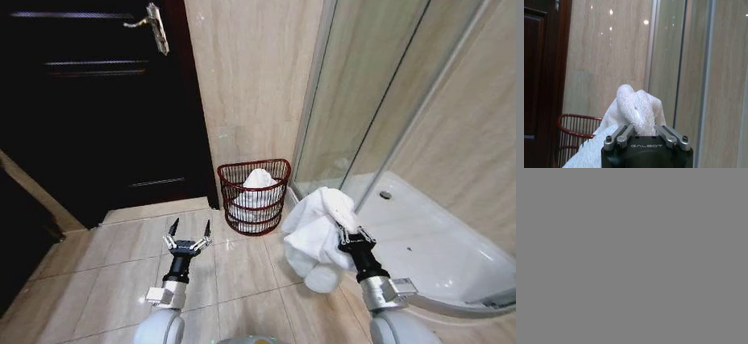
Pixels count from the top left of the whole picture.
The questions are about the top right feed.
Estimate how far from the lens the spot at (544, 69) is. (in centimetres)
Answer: 76.2
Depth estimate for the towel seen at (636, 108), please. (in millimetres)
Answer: 193
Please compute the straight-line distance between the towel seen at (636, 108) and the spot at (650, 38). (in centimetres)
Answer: 63.0
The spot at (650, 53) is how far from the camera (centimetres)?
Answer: 74.8
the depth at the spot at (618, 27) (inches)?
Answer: 29.4
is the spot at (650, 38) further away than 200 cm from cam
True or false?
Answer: false
